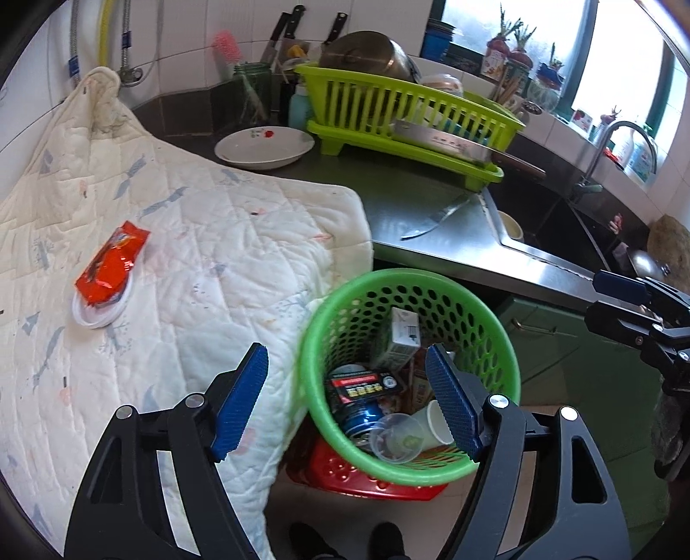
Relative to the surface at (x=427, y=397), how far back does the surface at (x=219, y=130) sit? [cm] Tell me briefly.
The gap is 18.3 centimetres.
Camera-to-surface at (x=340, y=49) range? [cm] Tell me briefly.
It's 35.5 centimetres away.
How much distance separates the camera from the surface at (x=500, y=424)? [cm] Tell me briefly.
That's 5.9 centimetres.
